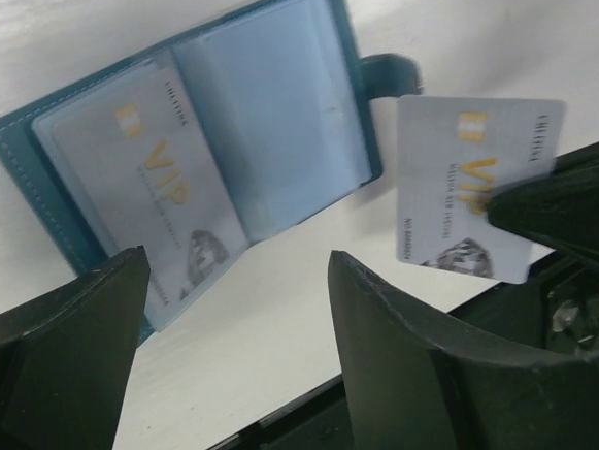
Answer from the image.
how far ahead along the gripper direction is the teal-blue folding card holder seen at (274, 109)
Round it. around 8 cm
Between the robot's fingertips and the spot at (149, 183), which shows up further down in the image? the robot's fingertips
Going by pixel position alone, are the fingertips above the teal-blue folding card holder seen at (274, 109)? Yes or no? no
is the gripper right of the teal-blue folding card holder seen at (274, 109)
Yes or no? no
